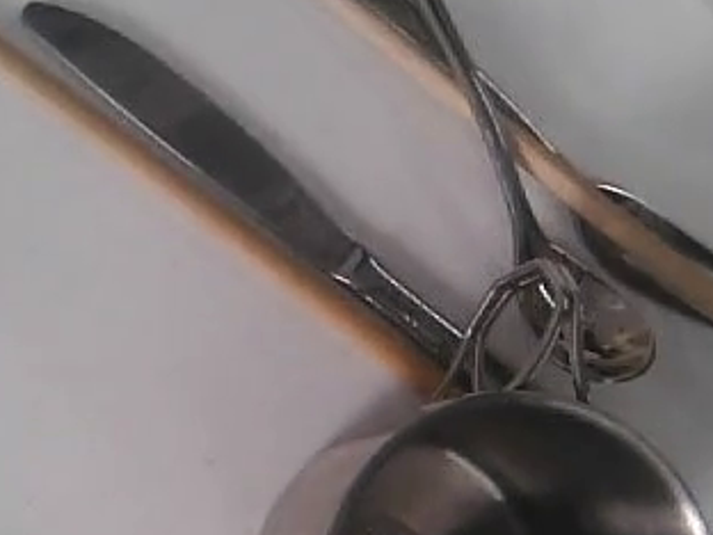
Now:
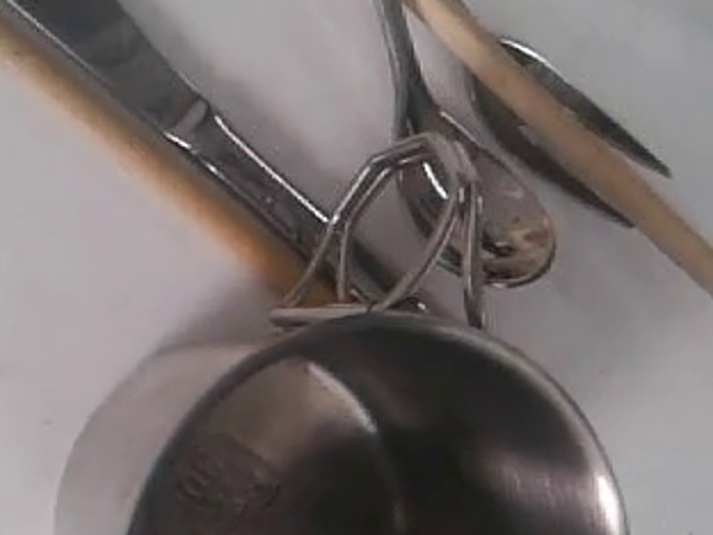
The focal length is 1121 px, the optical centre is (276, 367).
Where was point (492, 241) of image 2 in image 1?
[599, 344]
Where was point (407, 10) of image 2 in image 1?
[520, 168]
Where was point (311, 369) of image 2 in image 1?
[451, 456]
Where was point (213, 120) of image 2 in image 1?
[369, 261]
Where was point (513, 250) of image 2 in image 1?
[617, 351]
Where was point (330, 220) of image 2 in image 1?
[464, 335]
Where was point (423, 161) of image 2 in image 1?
[538, 282]
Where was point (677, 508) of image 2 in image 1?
out of view
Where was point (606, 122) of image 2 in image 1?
[695, 248]
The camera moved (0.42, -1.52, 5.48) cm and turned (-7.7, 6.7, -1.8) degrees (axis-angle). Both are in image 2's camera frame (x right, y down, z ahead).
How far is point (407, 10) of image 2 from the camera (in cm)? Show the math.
Match in image 1: (520, 168)
Lens distortion: small
With the camera's turn undone = (520, 168) rotated by (7.7, -6.7, 1.8) degrees = (400, 19)
Shift in y = 19 - 10 = 9 px, too small to triangulate
Estimated depth ≈ 24.4 cm
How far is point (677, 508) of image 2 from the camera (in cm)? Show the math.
Match in image 1: out of view, so can't triangulate
Estimated depth ≈ 27.1 cm
